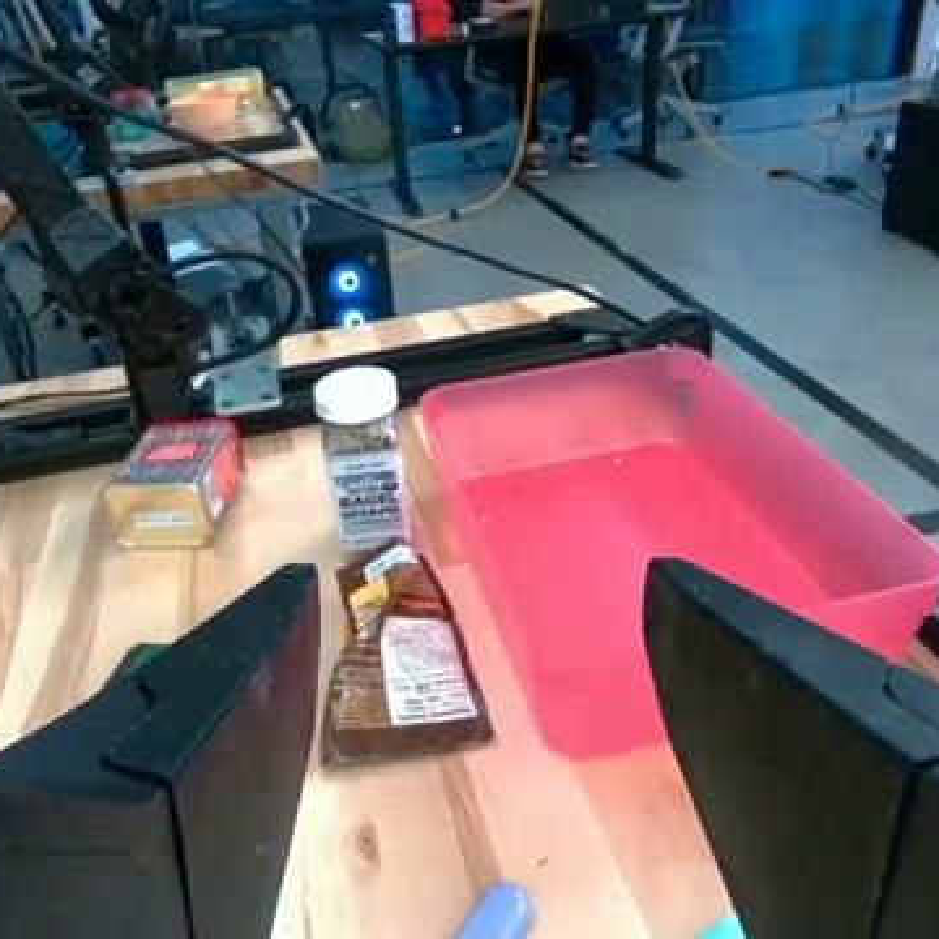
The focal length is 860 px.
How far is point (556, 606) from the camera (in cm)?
47.3
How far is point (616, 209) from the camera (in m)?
4.641
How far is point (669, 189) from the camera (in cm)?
492.4
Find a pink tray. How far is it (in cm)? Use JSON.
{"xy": [616, 460], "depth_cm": 59.6}
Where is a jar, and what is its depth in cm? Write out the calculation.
Position in the image: (356, 392)
Edges: (328, 464), (400, 450)
Size in pixels = √((400 − 328)² + (464 − 450)²) = 73 px
Real size ≈ 4.1 cm
Distance = focal length × real size / size in pixels = 860 × 4.1 / 73 = 48.3 cm
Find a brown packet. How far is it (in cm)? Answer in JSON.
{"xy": [408, 705], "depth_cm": 40.9}
